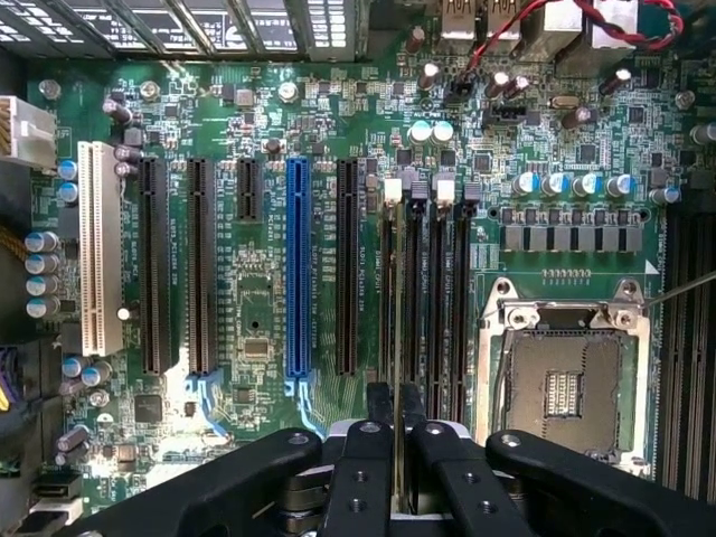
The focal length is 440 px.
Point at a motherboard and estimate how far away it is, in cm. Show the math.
Pixel: (309, 232)
Endpoints: (41, 279), (665, 239)
Apparent span = sqrt((665 - 41)^2 + (279 - 239)^2) = 625 px
Real span ≈ 26.5 cm
Depth = focal length * real span / apparent span = 440 * 26.5 / 625 = 18.7 cm
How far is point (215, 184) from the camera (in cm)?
18.5
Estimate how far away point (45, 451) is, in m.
0.177
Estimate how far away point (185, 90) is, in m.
0.183
